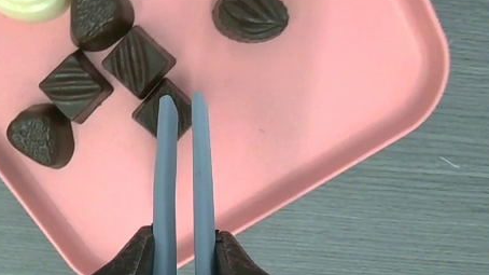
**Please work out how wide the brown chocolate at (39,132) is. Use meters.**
0.032 m

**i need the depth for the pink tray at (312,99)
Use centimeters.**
21.5 cm

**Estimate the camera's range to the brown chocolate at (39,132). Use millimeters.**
202 mm

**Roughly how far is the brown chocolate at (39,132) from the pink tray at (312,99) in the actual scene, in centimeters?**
13.7 cm

